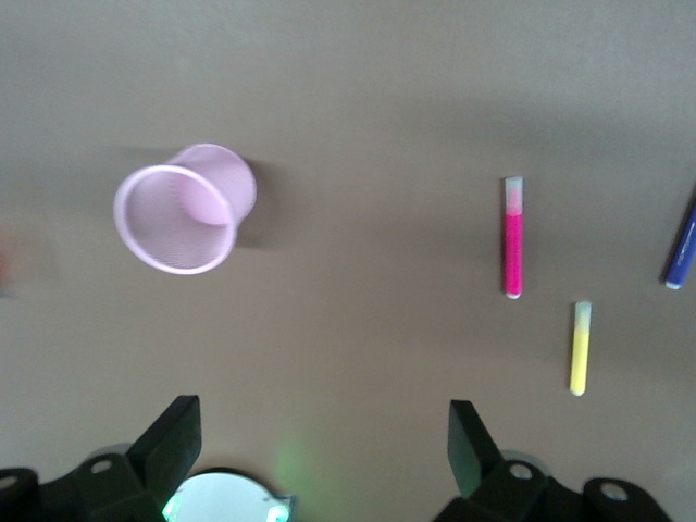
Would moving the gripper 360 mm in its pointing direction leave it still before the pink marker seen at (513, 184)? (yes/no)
no
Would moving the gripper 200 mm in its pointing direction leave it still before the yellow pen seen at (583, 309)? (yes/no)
yes
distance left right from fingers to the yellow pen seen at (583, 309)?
Something like 26.8 cm right.
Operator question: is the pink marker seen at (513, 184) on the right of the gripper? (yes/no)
yes
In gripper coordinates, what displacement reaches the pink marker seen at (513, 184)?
Move the gripper 16.5 cm right, 11.8 cm up and 24.7 cm forward.
